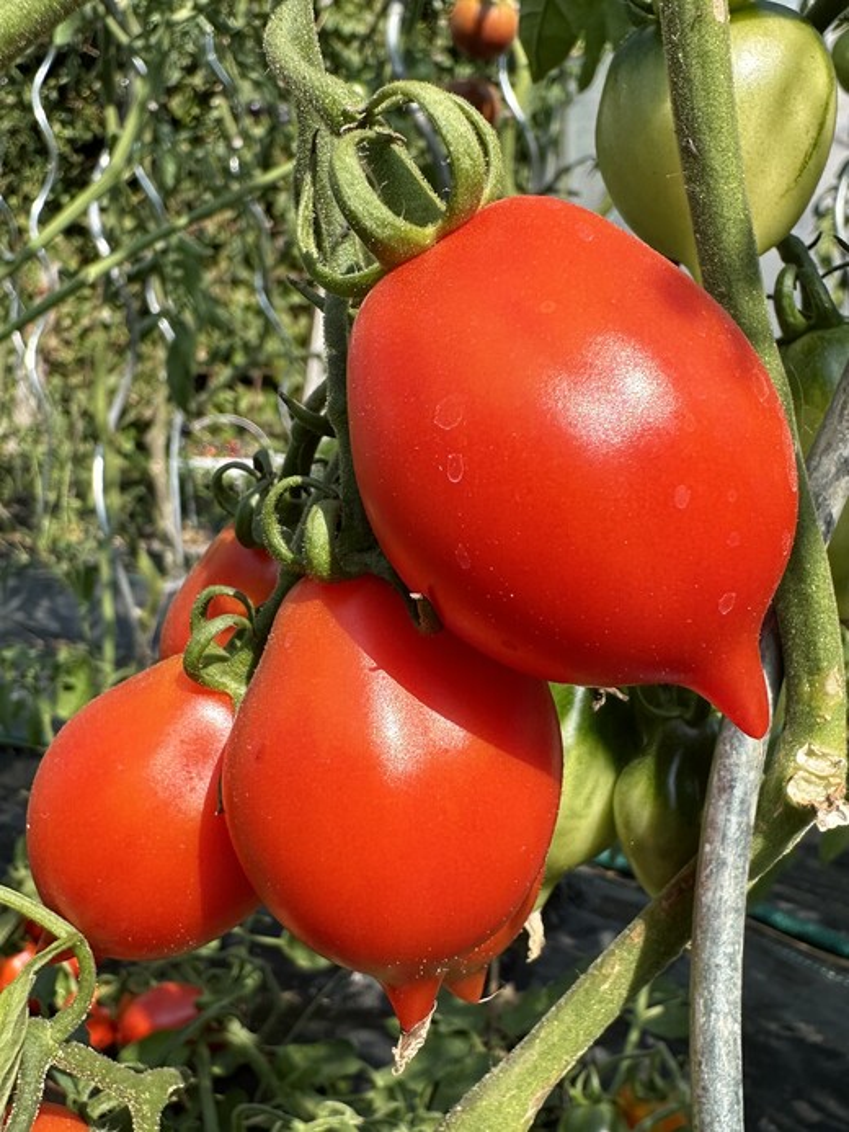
Give me the depth of the curled sepal at pixel x=395, y=206. Reply in plain English.
Looking through the camera, the curled sepal at pixel x=395, y=206 is about 288 mm away.
Estimate the distance from the camera to the ripe tomato cluster at pixel x=524, y=575. Reply in plain English.
From where the picture was taken, the ripe tomato cluster at pixel x=524, y=575 is about 259 mm away.
Please determine how far apart the ripe tomato cluster at pixel x=524, y=575 and the curled sepal at pixel x=395, y=206 are. Reply in plain English.
From the ripe tomato cluster at pixel x=524, y=575 to the curled sepal at pixel x=395, y=206 it is 64 mm.
How much distance separates the camera from the large red tomato at pixel x=575, y=453? Reply in plain English.
The depth of the large red tomato at pixel x=575, y=453 is 254 mm.
